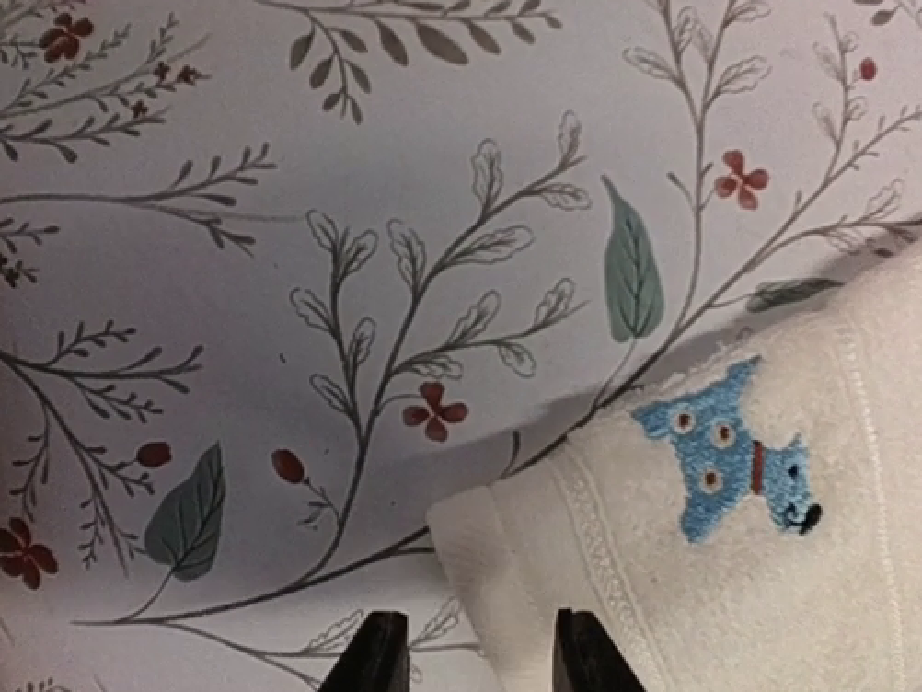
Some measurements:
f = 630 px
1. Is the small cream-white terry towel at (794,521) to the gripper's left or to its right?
It's right for the small cream-white terry towel at (794,521).
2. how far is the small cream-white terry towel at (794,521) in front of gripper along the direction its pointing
0.036 metres or so.
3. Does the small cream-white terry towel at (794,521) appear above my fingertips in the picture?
Yes.
